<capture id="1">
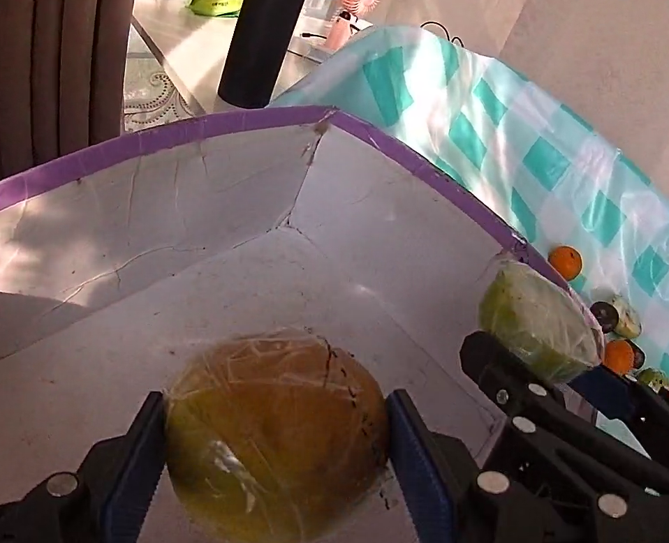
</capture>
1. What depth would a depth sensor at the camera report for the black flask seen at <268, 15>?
roughly 405 mm
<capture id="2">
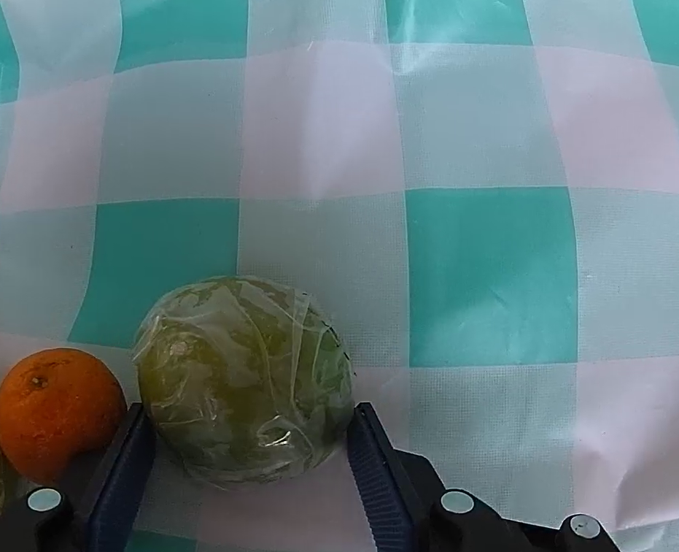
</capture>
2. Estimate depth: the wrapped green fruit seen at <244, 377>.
roughly 94 mm
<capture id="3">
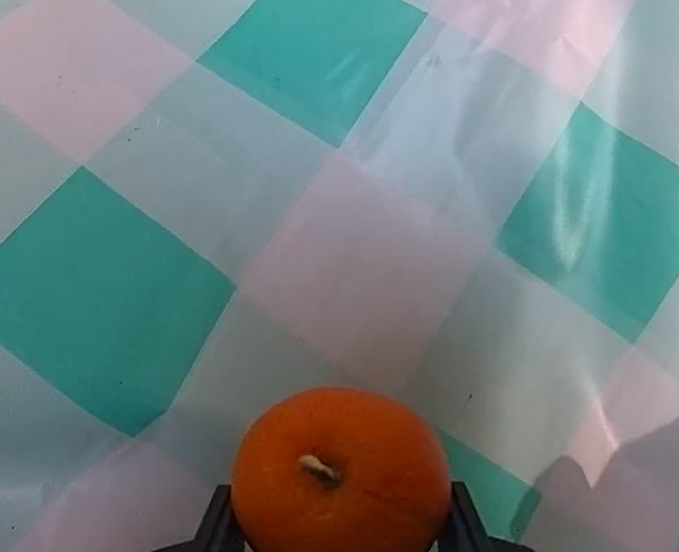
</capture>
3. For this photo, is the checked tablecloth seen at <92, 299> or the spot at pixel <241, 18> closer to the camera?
the checked tablecloth seen at <92, 299>
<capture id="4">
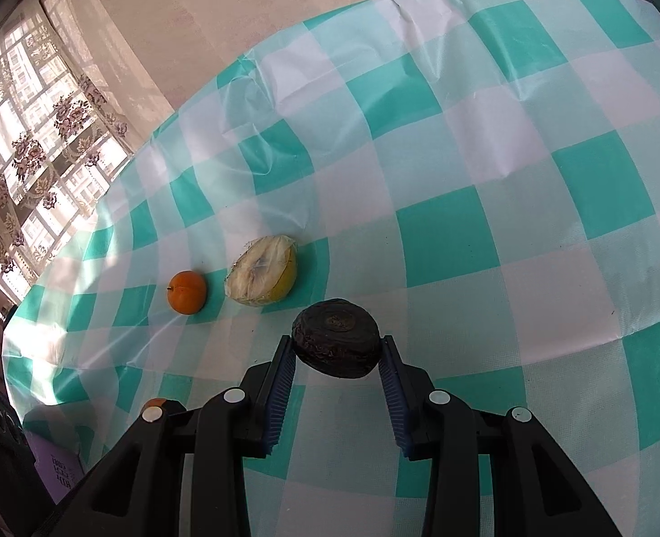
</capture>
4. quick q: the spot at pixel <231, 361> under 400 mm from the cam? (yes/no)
yes
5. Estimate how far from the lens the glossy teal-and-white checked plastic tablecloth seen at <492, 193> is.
roughly 145 mm
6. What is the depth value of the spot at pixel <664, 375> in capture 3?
roughly 157 mm
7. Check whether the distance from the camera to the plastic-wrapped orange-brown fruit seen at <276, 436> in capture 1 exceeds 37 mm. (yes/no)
yes
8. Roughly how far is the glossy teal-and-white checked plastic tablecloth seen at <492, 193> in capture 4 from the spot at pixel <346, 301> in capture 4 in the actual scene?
roughly 112 mm
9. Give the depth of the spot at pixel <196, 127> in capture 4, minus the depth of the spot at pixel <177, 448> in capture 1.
128 mm
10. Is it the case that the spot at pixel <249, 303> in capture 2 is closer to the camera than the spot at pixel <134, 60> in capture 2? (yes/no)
yes
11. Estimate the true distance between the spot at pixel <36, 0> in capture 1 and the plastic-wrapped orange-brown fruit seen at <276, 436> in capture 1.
roughly 719 mm
